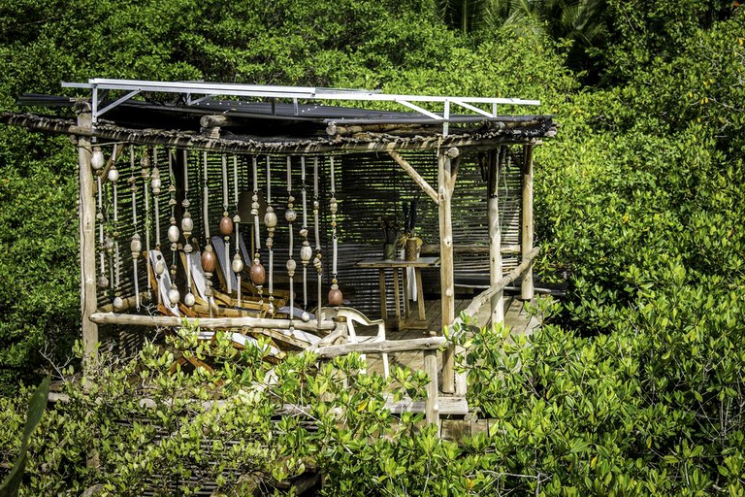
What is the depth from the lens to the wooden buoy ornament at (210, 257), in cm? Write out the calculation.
Edges: (208, 245), (208, 273)
True size across the line of sight ≈ 22.2 cm
Size in pixels = 273 − 245 = 28 px
Focal length ≈ 860 px
Distance = focal length × true size ÷ size in pixels = 860 × 22.2 ÷ 28 = 681.9 cm
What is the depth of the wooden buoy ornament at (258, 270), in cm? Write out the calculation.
Edges: (256, 258), (259, 286)
True size across the line of sight ≈ 22.5 cm
Size in pixels = √((259 − 256)² + (286 − 258)²) = 28 px
Distance = focal length × true size ÷ size in pixels = 860 × 22.5 ÷ 28 = 691.1 cm
